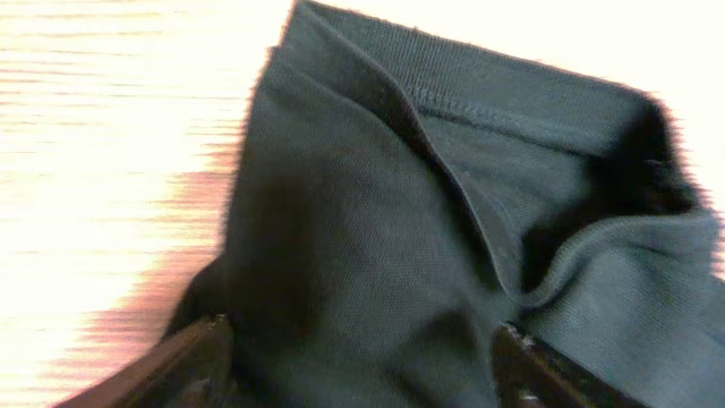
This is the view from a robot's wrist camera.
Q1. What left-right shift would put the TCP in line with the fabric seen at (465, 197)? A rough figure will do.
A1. Right by 33 millimeters.

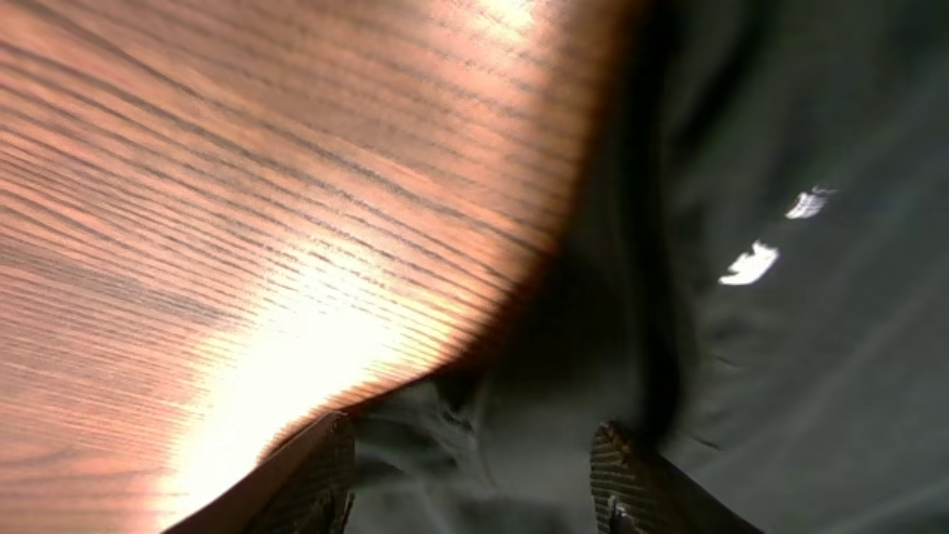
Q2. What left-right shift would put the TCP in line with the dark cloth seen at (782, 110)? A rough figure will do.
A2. Right by 89 millimeters.

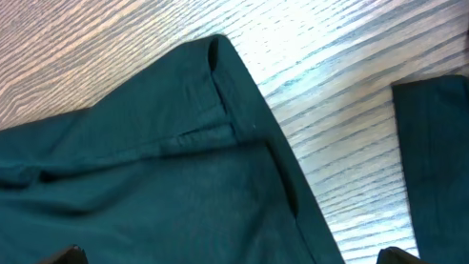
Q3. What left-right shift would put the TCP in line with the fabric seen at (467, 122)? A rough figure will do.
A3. Right by 144 millimeters.

